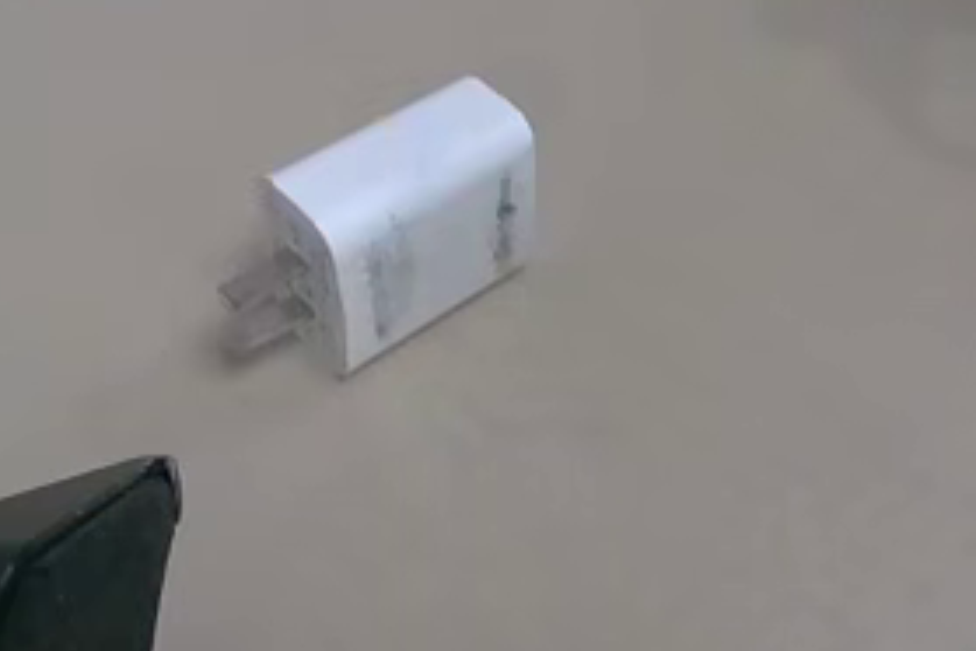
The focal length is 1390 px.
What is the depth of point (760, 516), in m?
0.228
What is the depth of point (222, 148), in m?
0.284
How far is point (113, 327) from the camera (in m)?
0.254
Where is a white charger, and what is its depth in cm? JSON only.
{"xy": [400, 222], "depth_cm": 23.1}
